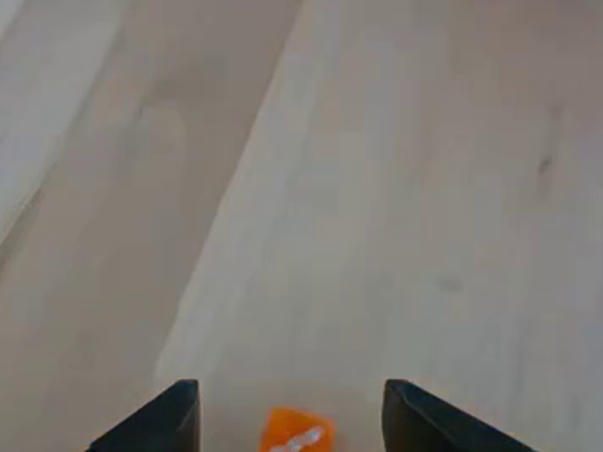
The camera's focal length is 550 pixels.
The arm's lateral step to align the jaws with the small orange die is 0.3 cm right.
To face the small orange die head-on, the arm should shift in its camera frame down.
